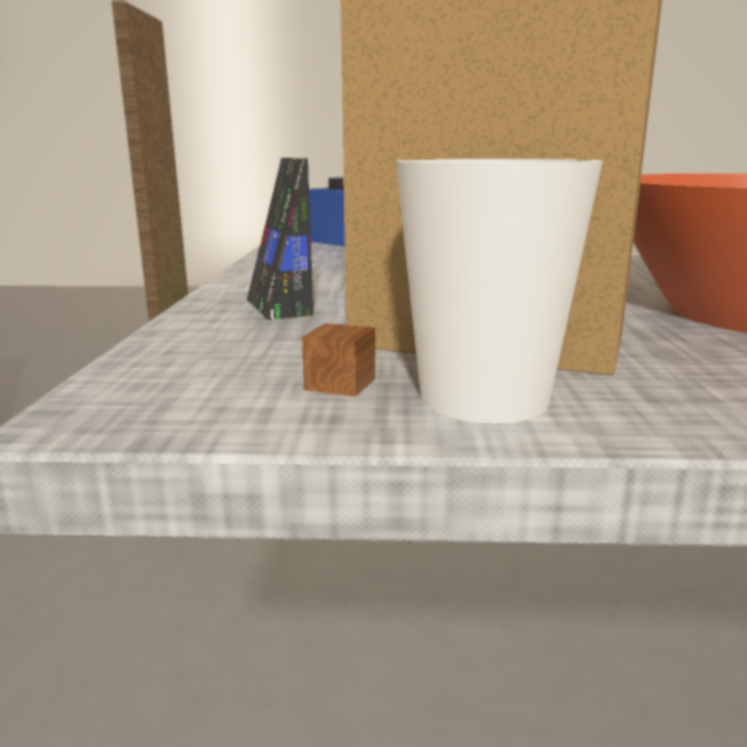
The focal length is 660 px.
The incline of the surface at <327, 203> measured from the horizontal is 90°.
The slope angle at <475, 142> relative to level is 90°.
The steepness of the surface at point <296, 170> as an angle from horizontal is 73°.
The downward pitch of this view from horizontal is 19°.
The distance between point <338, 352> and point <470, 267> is 66 mm.
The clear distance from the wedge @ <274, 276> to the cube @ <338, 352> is 99 mm.
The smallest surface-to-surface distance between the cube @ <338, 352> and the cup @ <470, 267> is 20 mm.
